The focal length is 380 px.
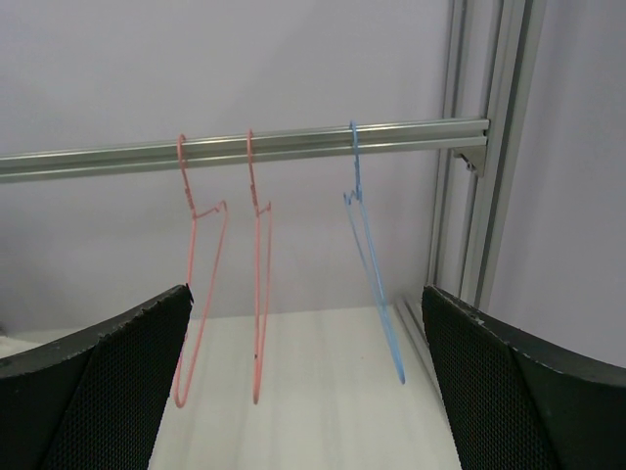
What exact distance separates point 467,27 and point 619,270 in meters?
0.490

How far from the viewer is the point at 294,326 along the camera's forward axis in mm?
918

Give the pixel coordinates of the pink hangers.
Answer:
(201, 284)

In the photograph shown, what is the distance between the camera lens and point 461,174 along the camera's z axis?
2.463 feet

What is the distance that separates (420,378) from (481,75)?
56.6cm

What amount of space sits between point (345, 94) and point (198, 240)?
0.443 m

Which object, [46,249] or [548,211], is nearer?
[548,211]

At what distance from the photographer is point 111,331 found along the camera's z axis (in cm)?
9.7

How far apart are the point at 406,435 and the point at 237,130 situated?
2.087 ft

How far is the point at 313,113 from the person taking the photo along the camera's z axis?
747 millimetres

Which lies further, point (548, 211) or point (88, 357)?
point (548, 211)

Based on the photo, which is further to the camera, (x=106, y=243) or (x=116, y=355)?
(x=106, y=243)

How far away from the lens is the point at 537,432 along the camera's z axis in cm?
7.5

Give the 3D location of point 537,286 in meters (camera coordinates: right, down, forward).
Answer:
(0.303, 0.065, 0.513)

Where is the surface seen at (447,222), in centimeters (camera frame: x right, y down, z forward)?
(29.2, -3.4, 83.2)

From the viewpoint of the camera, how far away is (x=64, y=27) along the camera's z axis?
65.3 cm

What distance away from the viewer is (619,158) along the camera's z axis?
1.212 ft

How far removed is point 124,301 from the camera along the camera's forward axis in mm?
921
